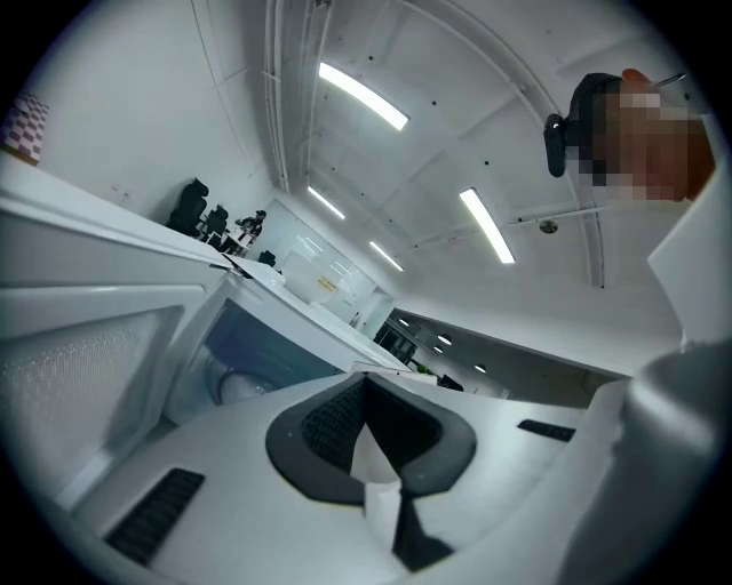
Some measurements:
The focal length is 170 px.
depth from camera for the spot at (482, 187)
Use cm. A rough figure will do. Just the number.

214

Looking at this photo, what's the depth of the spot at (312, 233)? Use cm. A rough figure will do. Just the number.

512

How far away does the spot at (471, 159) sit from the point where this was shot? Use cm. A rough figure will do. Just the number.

188

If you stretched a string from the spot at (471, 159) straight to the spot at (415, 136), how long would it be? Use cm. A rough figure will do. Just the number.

93

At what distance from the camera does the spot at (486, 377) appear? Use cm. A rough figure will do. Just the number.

418

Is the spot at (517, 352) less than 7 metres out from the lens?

yes

